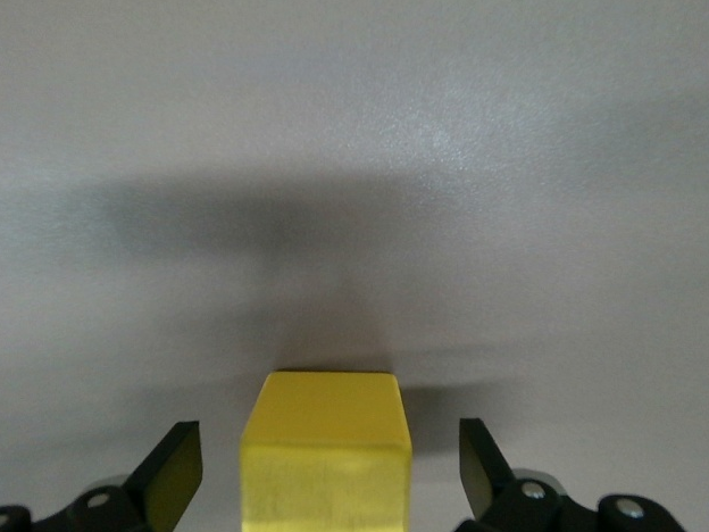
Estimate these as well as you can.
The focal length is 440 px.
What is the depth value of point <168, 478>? About 13 cm.
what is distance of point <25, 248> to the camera 16 cm or so.
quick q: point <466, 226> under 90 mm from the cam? Nope
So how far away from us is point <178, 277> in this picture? It's 16 cm away.
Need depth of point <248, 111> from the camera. Maybe 15 cm.
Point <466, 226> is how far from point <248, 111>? Around 8 cm, point to point.
